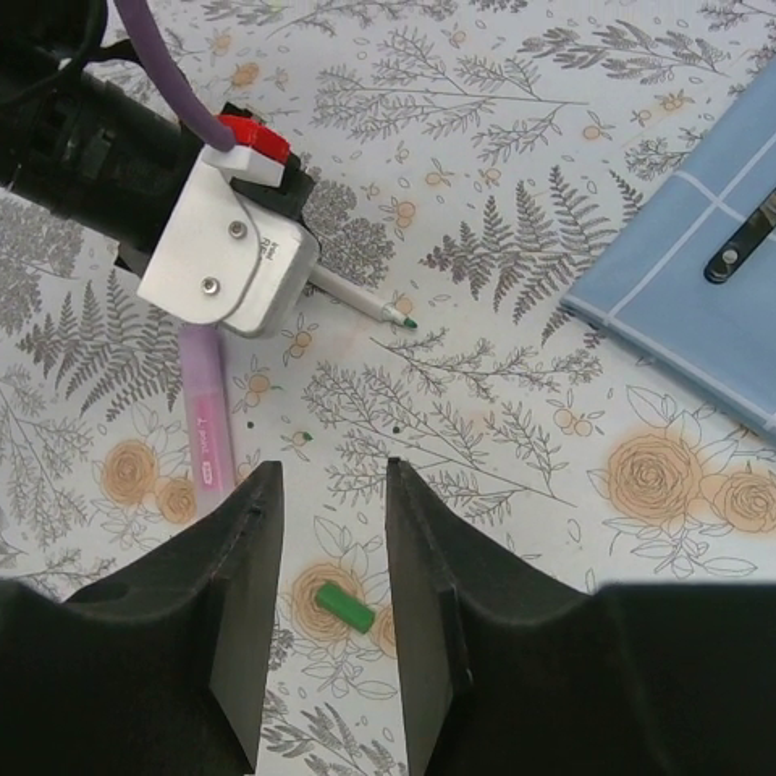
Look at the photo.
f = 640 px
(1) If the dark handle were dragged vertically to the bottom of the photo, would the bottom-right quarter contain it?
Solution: Yes
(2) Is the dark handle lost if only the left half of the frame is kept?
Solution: Yes
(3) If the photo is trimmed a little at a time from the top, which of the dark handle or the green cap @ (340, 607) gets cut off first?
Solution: The dark handle
